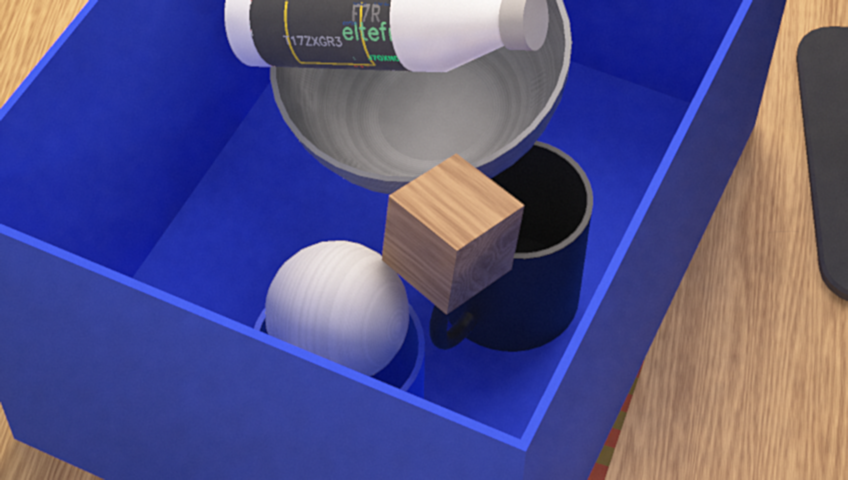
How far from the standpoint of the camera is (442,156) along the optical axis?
962 millimetres

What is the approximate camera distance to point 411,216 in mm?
820

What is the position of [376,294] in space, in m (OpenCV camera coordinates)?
(-0.023, 0.027, 0.841)

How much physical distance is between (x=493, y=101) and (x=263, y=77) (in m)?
0.20

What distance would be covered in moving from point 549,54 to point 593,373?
20.8 cm

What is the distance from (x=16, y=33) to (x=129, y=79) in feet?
0.82

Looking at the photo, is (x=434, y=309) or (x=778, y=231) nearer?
(x=434, y=309)

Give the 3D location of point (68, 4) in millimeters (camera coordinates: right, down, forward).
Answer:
(-240, -159, 1165)

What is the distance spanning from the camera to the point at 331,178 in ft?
3.53

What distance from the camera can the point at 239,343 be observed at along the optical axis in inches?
29.84

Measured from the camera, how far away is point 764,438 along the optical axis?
0.97 metres

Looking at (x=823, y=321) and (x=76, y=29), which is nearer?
(x=76, y=29)

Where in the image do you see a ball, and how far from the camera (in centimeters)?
[339, 306], 83.3 centimeters

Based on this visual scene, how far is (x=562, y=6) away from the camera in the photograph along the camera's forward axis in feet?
3.03

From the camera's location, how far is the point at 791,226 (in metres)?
1.06

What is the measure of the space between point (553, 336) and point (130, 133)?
0.27m

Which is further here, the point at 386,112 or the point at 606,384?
the point at 386,112

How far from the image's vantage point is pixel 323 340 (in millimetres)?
835
